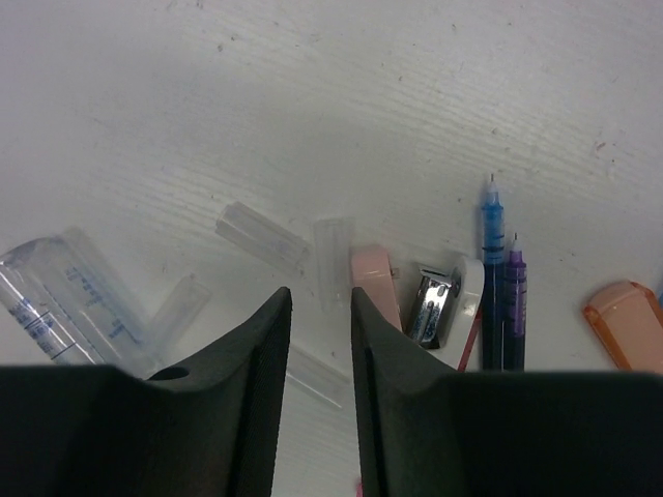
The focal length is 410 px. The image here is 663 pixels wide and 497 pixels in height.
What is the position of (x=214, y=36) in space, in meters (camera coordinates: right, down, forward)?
(-0.051, -0.090, 0.167)

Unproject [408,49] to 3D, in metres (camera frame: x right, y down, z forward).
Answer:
(0.029, -0.082, 0.162)

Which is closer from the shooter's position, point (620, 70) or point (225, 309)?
point (620, 70)

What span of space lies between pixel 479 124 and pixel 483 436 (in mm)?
157

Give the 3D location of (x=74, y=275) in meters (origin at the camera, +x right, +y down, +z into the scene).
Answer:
(-0.123, 0.011, 0.186)

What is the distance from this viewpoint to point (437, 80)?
0.538ft

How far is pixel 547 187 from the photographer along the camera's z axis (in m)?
0.17

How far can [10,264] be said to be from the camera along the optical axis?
0.568 feet

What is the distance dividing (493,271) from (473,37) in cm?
9.6

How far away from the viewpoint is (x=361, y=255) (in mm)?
178

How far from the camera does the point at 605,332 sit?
0.572 feet

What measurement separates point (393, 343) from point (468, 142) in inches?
4.36

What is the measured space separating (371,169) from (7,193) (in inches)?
6.86

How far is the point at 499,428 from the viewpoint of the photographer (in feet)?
0.11

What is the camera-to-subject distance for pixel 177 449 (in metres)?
0.05

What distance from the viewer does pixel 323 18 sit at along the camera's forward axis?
162 millimetres

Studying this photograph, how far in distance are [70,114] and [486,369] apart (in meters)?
0.22

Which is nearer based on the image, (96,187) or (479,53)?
(479,53)

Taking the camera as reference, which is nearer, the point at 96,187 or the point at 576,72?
the point at 576,72

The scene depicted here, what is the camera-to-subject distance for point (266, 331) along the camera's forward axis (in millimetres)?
102

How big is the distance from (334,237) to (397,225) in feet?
0.10
